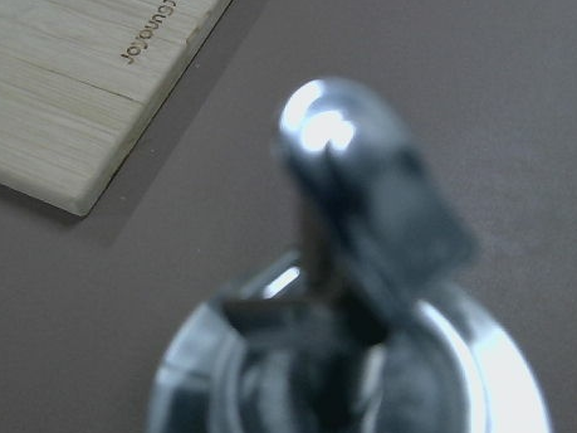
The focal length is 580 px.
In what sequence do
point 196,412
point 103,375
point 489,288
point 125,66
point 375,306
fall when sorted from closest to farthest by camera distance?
point 375,306, point 196,412, point 103,375, point 489,288, point 125,66

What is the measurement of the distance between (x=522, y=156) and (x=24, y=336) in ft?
0.851

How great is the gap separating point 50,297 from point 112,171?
0.067 metres

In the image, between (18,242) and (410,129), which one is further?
(410,129)

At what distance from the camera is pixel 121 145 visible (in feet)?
0.941

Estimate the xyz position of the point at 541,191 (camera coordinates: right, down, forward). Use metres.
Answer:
(0.128, -0.013, 0.299)

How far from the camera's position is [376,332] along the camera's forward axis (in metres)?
0.174

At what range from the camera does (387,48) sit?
34.2cm

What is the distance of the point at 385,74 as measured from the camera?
333 mm

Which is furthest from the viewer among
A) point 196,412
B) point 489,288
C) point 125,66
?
point 125,66

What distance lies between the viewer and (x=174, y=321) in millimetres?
260

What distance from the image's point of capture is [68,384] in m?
0.246

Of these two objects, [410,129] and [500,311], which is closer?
[500,311]

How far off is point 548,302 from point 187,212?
0.175 m

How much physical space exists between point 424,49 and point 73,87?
0.656 feet

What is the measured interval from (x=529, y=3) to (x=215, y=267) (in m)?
0.260

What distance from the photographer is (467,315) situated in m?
0.256

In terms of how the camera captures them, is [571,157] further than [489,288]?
Yes

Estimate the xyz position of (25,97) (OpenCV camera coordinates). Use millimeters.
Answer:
(-136, -62, 296)

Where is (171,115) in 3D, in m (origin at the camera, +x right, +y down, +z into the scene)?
(-0.064, -0.055, 0.314)

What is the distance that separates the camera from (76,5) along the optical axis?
32.8 cm

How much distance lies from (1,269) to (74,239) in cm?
3.5

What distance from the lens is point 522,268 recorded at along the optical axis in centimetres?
27.9
